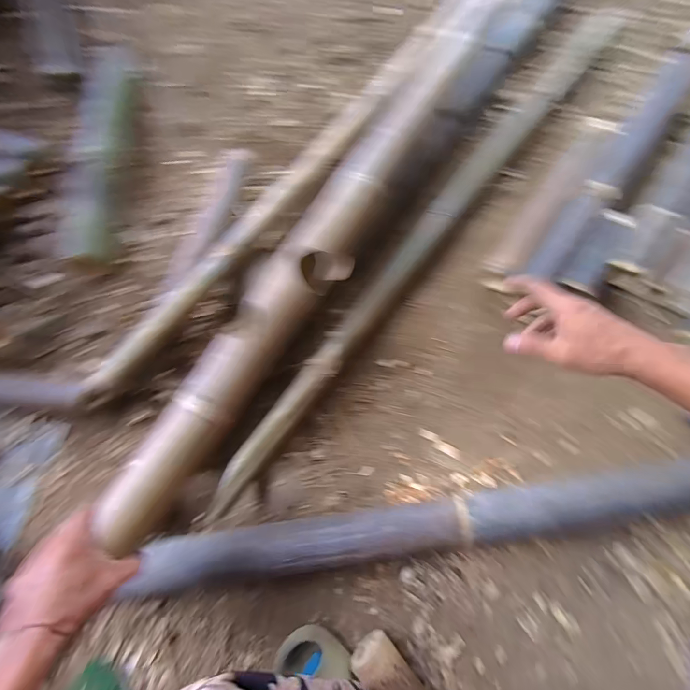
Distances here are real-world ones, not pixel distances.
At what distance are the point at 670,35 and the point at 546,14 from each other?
0.365 meters

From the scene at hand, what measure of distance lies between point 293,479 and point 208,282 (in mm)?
381

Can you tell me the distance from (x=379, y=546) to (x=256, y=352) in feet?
1.103

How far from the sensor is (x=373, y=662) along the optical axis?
0.504 meters

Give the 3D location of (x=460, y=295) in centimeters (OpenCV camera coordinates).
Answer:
(22.6, -9.7, 69.9)

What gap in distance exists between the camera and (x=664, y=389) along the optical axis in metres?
0.306

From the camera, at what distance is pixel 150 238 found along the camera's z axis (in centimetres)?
74.4

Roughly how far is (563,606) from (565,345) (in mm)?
481

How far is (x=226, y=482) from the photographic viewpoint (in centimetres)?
57.0

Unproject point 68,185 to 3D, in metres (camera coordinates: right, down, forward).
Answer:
(-0.625, -0.360, 0.807)

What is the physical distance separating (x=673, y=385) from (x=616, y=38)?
1109mm

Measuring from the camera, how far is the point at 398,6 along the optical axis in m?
0.937

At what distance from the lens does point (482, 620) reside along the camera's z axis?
0.559 meters

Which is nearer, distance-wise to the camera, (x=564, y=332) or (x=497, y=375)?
(x=564, y=332)

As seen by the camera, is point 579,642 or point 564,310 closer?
point 564,310

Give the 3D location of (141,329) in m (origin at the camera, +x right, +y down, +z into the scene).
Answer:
(-0.358, -0.028, 0.629)

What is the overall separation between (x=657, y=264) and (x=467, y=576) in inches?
27.40

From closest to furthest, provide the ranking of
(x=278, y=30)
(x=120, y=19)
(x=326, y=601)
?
(x=326, y=601), (x=120, y=19), (x=278, y=30)

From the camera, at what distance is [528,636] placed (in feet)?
1.808

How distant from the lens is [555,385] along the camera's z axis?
26.66 inches

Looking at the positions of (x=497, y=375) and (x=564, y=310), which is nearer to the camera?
(x=564, y=310)

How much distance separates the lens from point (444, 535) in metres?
0.529

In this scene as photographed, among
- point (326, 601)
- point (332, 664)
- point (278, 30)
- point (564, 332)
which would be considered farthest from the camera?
point (278, 30)
